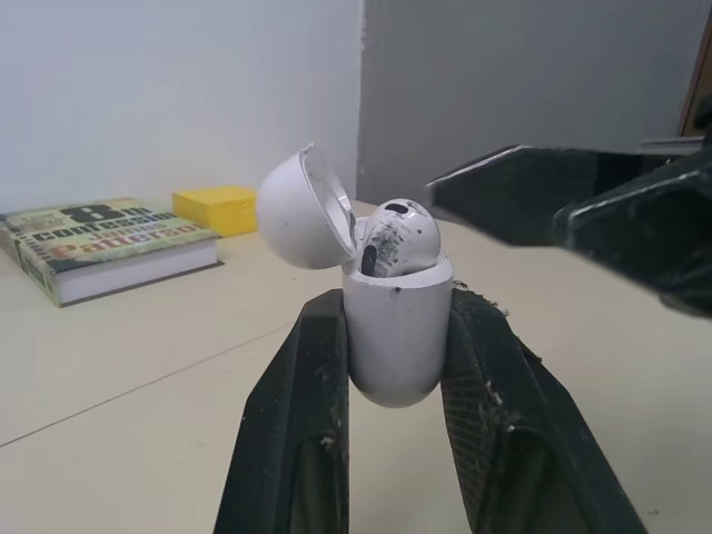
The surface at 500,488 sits 0.06 m from the camera.
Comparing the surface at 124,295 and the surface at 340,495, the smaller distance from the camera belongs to the surface at 340,495.
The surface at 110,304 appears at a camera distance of 0.37 m.
